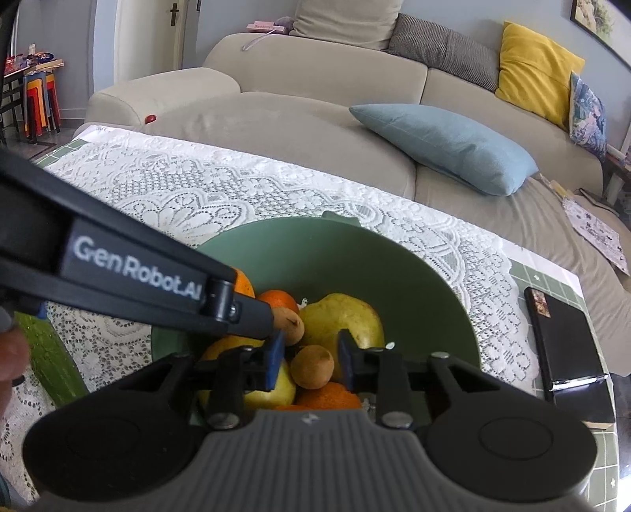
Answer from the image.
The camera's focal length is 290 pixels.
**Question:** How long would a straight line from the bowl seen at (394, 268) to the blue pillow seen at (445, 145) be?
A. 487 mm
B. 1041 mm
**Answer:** A

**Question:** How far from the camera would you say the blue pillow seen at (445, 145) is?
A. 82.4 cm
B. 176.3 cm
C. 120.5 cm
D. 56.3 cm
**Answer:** D

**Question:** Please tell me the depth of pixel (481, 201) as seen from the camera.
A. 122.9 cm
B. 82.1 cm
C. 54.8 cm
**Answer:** C

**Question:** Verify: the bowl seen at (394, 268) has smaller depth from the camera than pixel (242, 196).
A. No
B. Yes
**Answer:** B

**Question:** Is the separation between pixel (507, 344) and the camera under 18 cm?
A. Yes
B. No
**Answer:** B

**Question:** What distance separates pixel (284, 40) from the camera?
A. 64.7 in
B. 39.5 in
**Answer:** B

